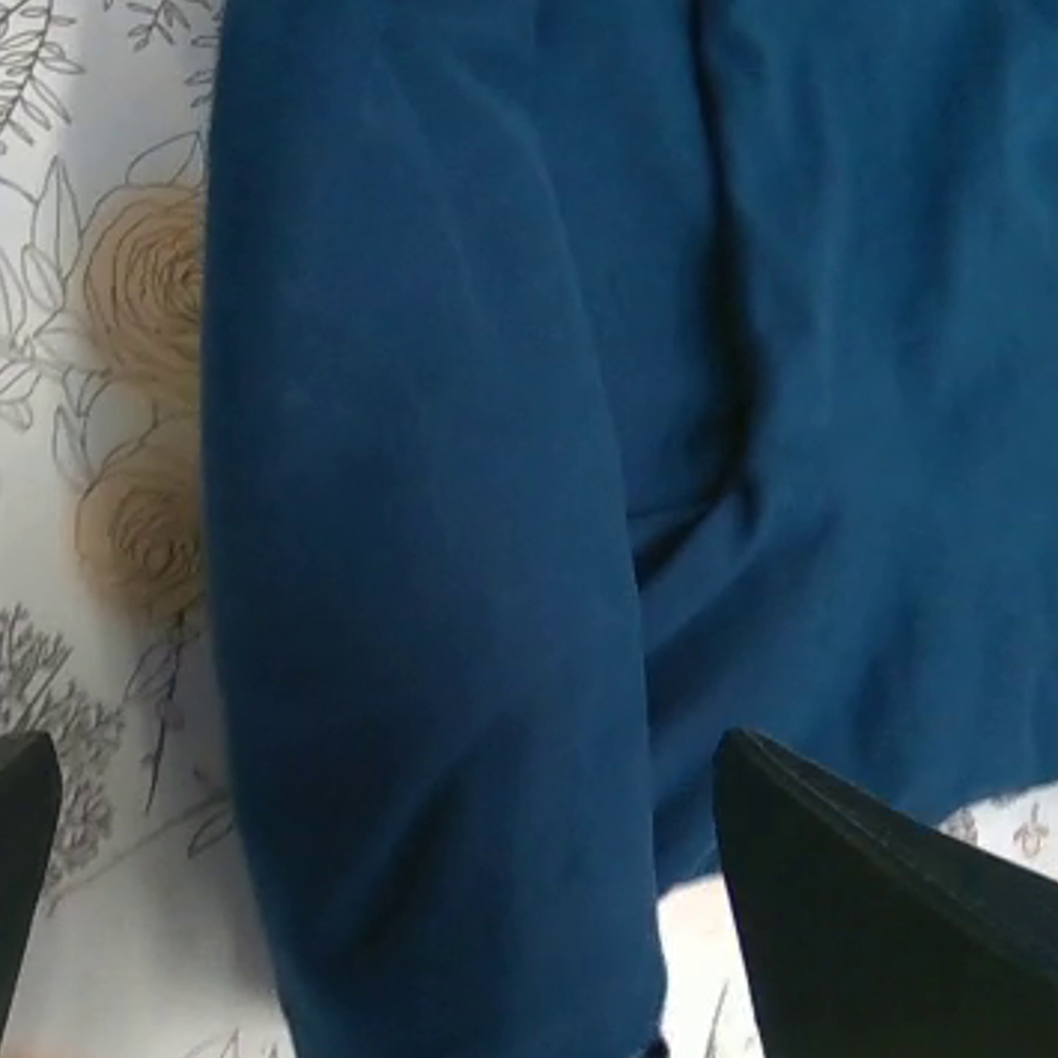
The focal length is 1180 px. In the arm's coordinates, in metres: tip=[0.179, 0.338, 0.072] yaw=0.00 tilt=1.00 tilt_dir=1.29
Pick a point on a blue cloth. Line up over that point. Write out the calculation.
Blue cloth: pixel (764, 314)
Going straight down, the gripper lands at: (376, 758)
Gap right in the picture ≈ 0.102 m
Gap up in the picture ≈ 0.084 m
Picture right, in the arm's axes = (cos(yaw), sin(yaw)) = (cos(0.00), sin(0.00)) = (1.000, 0.000)
Picture up, in the arm's axes = (-sin(yaw), cos(yaw)) = (0.000, 1.000)
Move = gap right × picture right + gap up × picture up = 0.102 × (1.000, 0.000) + 0.084 × (0.000, 1.000) = (0.102, 0.084) m
New position = tip + move = (0.179, 0.338) + (0.102, 0.084) = (0.281, 0.422) m
Length of the move = √(0.102² + 0.084²) = 0.132 m
Lined up already (within 0.02 m)? 0.132 ≥ 0.02, so no
